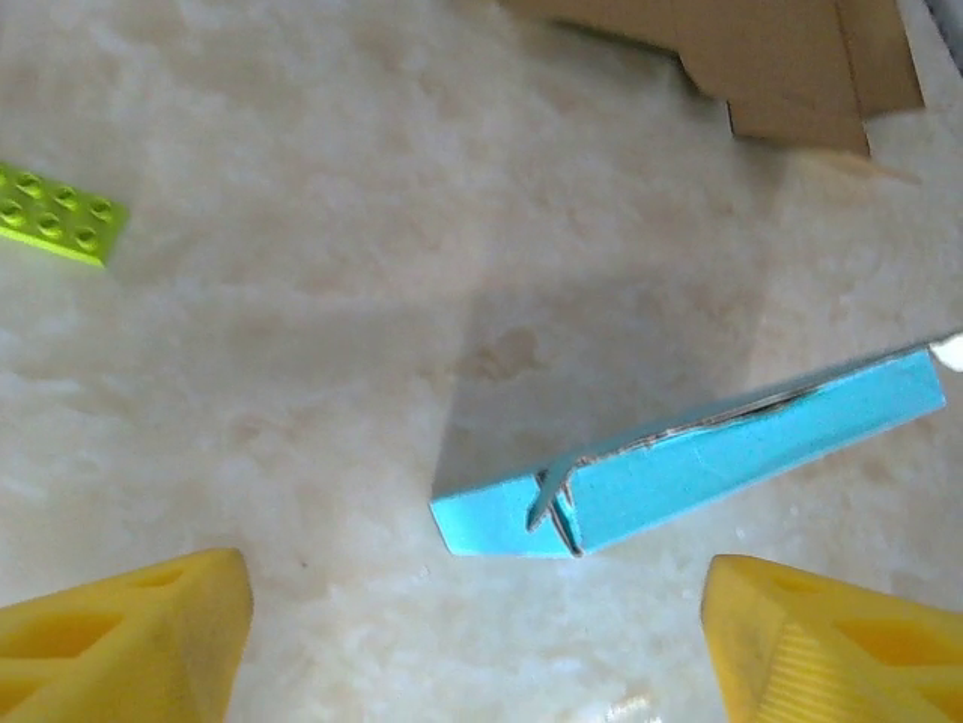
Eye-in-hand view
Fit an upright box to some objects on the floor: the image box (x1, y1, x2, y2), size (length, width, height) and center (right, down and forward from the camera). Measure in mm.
- blue cardboard box: [432, 336, 948, 557], [197, 31, 136], [86, 45, 275] mm

